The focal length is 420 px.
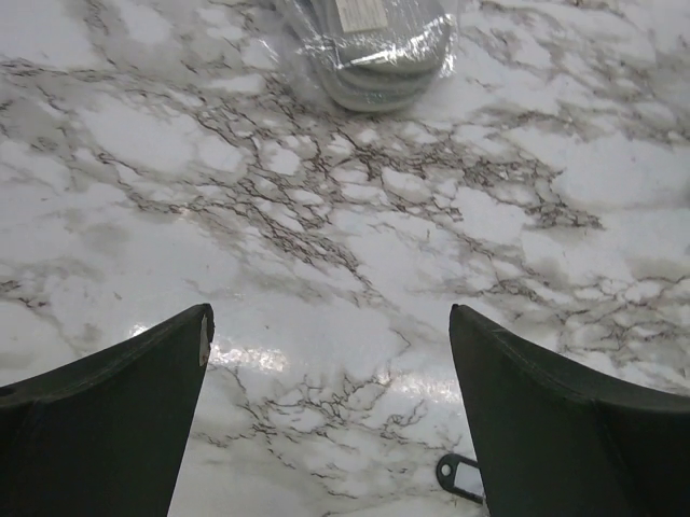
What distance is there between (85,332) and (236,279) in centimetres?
9.1

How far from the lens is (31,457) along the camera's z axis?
65 mm

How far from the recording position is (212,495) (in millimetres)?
229

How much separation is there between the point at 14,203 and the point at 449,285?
11.22 inches

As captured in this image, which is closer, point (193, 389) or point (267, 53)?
point (193, 389)

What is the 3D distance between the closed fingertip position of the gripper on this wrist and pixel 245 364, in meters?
0.13

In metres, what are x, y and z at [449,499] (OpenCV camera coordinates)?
(0.060, 0.141, 0.250)

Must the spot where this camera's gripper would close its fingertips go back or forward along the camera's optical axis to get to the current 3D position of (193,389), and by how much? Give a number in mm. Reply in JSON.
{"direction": "back", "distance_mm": 18}

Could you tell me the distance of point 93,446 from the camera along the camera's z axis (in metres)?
0.08

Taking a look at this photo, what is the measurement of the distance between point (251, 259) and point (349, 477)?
0.15 metres

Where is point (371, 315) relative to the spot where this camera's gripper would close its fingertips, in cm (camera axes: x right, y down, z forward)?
(2.2, 1.5, 12.9)

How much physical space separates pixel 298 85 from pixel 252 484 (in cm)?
27.0

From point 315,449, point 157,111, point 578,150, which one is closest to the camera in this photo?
point 315,449

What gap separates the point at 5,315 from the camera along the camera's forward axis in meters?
0.24

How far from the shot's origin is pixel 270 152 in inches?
11.91

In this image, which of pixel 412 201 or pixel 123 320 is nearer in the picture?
pixel 123 320

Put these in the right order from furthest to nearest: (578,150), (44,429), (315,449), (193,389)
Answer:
(578,150) → (315,449) → (193,389) → (44,429)

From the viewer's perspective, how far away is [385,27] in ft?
0.92

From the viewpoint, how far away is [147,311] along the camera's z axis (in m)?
0.25

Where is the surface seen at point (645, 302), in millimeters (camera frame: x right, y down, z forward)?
(227, 29, 319)

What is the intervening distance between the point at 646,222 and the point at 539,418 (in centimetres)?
34.1

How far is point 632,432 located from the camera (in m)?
0.06

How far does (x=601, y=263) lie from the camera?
0.32 metres

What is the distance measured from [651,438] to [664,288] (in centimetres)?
34.6

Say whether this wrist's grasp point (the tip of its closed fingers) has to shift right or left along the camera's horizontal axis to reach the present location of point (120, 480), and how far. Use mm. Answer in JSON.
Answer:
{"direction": "left", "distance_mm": 43}

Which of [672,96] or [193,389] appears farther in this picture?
[672,96]

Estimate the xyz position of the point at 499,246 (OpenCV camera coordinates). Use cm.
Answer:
(11.2, -1.3, 31.2)
